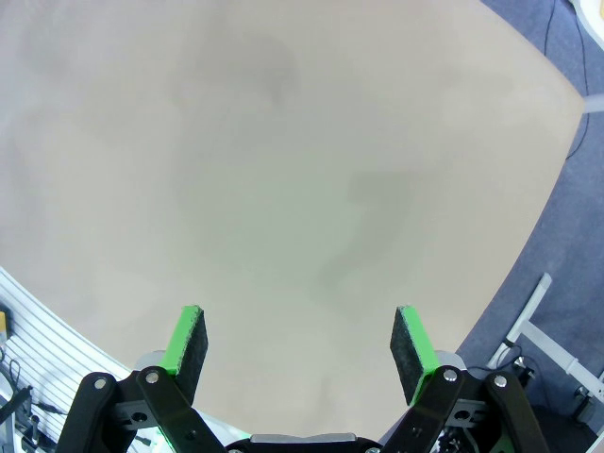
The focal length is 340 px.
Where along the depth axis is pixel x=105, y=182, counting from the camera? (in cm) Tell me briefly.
The camera sees pixel x=105, y=182 at a depth of 33.9 cm.

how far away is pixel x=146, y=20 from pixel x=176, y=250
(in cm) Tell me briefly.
The Euclidean distance from pixel x=176, y=250 to pixel x=146, y=20 measures 27.3 cm.

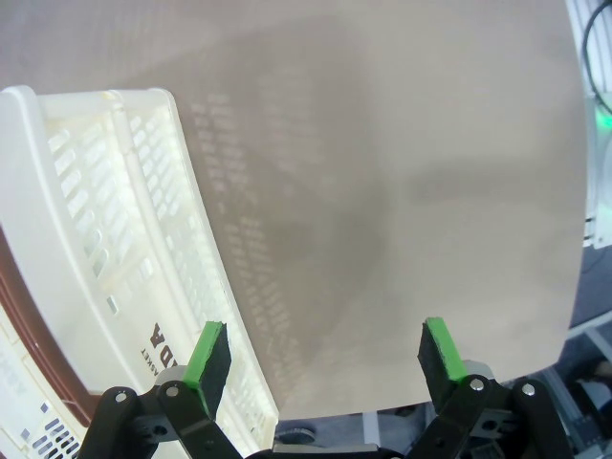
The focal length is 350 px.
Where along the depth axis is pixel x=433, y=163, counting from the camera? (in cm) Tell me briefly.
The camera sees pixel x=433, y=163 at a depth of 26.4 cm.

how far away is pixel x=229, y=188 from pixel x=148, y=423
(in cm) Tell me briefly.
The Euclidean distance from pixel x=148, y=423 to pixel x=229, y=188 measures 22.0 cm.

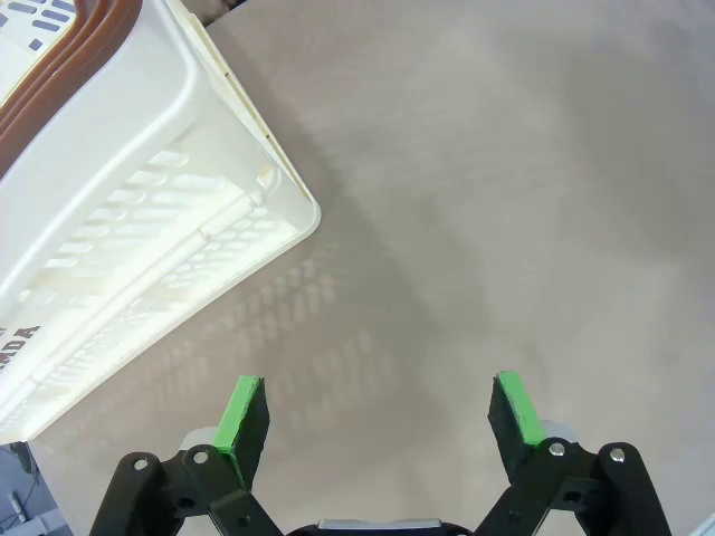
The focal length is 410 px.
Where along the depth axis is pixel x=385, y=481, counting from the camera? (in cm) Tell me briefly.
The camera sees pixel x=385, y=481 at a depth of 23.8 cm.

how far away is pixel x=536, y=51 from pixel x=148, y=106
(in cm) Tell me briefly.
The Euclidean distance from pixel x=148, y=106 to pixel x=536, y=51 measures 28.0 cm.

